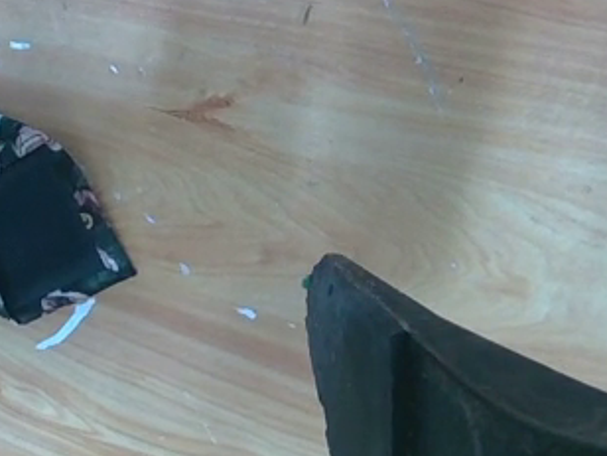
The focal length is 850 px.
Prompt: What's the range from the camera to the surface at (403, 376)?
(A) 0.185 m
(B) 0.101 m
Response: (B) 0.101 m

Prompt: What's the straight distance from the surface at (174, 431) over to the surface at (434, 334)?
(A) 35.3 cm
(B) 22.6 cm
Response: (B) 22.6 cm

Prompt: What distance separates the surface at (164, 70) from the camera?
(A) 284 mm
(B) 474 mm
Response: (A) 284 mm

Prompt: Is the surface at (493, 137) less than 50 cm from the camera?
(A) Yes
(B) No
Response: (A) Yes

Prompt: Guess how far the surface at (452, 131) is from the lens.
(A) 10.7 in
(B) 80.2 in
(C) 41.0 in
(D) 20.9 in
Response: (A) 10.7 in

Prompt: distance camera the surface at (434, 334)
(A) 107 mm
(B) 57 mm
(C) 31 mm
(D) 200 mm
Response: (A) 107 mm

